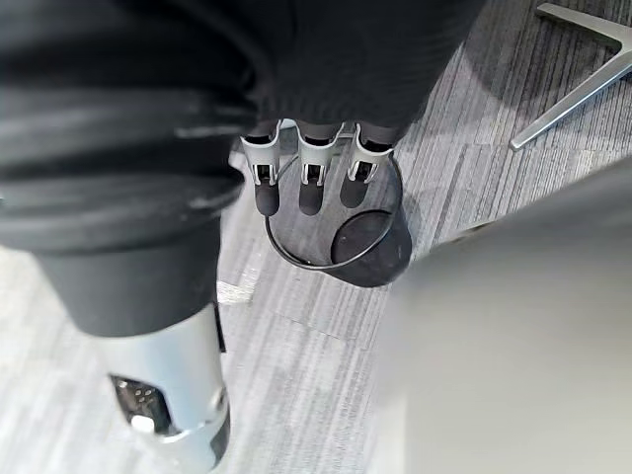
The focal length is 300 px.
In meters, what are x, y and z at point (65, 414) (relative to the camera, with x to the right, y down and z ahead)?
(-0.760, 0.525, 0.935)

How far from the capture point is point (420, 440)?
15.9 centimetres

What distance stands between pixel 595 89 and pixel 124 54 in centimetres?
70.7

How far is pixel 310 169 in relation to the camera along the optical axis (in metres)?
0.150

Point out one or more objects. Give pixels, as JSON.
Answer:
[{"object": "small bin", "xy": [367, 248]}]

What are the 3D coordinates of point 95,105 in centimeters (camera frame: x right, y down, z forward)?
(-2.8, -1.9, 4.0)

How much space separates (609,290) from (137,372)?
0.164 metres

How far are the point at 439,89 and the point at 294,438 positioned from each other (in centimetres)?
78.7

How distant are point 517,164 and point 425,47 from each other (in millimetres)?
611

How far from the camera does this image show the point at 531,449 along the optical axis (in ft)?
0.376

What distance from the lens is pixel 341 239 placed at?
0.649 meters

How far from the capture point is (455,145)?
60.6 centimetres

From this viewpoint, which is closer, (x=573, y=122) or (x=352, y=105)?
(x=352, y=105)

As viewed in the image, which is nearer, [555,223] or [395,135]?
[395,135]

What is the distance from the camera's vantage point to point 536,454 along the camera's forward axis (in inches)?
4.44

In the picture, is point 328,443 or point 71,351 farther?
point 71,351

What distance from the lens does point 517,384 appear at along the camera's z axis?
0.420 feet

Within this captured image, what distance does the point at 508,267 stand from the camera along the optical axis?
16.0 centimetres
